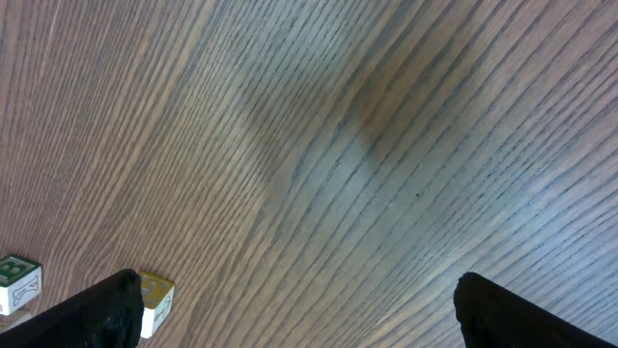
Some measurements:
**Question:** Operator question: is the block near (20, 270) to the gripper's left in this view? Write 1 for yes and 0 for no.
**Answer:** 1

**Question:** From this vantage point, how far off is the block near (20, 270)? Spell it out.
**Answer:** twenty-six centimetres

